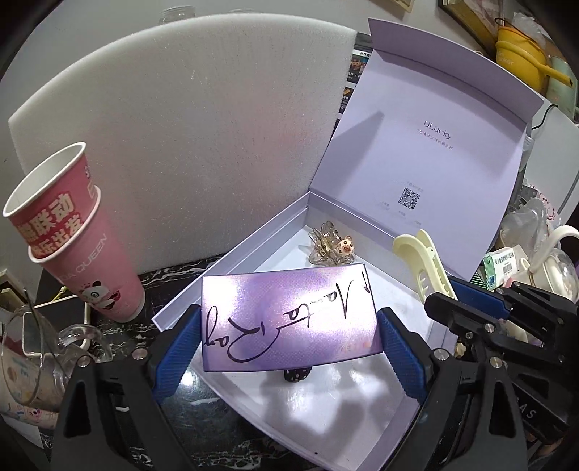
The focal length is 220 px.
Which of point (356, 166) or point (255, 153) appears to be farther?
point (356, 166)

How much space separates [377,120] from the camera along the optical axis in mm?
211

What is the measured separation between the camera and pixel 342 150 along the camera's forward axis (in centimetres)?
23.7

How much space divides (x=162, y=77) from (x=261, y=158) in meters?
0.121

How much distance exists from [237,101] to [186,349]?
0.174 metres

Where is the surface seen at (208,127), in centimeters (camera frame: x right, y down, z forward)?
(-6.5, -9.6, 15.4)

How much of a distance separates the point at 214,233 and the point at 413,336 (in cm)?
21.5

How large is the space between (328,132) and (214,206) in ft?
0.486

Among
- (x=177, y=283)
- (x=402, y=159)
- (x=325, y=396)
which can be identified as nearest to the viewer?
(x=325, y=396)

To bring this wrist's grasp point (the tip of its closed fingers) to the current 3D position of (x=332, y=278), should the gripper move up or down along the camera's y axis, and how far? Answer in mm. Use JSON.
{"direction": "up", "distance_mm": 18}

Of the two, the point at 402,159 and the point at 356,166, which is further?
the point at 356,166

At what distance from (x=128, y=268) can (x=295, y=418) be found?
20.7 centimetres

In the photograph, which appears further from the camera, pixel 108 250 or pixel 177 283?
pixel 177 283

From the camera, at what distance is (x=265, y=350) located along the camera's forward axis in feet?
0.309

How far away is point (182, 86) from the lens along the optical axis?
0.119m

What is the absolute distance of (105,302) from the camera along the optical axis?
0.147 metres

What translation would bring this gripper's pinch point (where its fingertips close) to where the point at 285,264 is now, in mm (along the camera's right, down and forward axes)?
(-3, -12, 127)

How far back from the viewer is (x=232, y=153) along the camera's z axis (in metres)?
0.183

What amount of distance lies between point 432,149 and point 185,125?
243 mm

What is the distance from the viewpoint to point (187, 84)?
0.119 meters

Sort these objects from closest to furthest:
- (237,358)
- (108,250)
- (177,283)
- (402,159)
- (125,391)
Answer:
(125,391), (237,358), (108,250), (402,159), (177,283)

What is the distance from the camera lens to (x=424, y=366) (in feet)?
0.200

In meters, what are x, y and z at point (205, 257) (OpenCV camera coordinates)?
(-0.101, 0.015, 0.256)

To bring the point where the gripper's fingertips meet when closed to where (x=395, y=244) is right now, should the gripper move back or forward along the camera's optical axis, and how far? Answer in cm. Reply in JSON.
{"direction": "forward", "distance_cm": 2.0}

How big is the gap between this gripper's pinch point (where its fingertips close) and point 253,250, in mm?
106

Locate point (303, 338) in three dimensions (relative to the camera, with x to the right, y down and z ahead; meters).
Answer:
(0.007, 0.044, 0.097)

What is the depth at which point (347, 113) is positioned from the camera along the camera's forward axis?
0.743 feet
